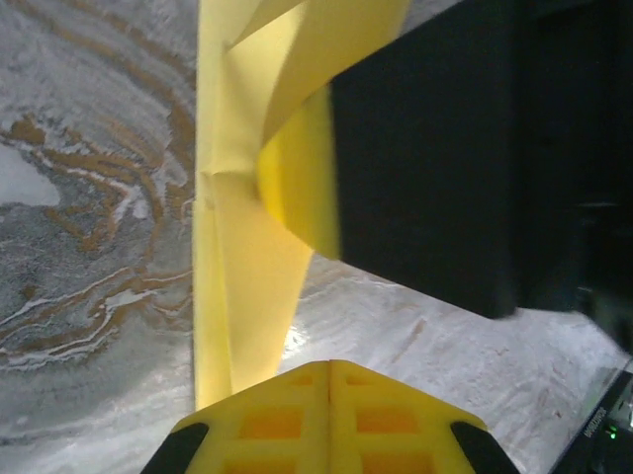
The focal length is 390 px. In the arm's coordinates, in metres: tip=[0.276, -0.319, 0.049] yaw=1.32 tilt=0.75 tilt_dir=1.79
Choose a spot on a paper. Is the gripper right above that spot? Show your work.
Paper: pixel (237, 276)
Where the gripper would land: (258, 341)
Error right in the picture: about -0.006 m
Error up in the picture: about 0.021 m
Picture right, in the arm's axes = (cos(yaw), sin(yaw)) = (cos(1.32), sin(1.32)) = (0.248, 0.969)
Picture up, in the arm's axes = (-sin(yaw), cos(yaw)) = (-0.969, 0.248)
Move = error right * picture right + error up * picture up = -0.006 * (0.248, 0.969) + 0.021 * (-0.969, 0.248) = (-0.022, -0.001) m
New position = tip + move = (0.276, -0.319) + (-0.022, -0.001) = (0.254, -0.320) m
Length of the move = sqrt((-0.022)^2 + (-0.001)^2) = 0.022 m
Lined up (within 0.02 m)? 0.022 >= 0.02, so no
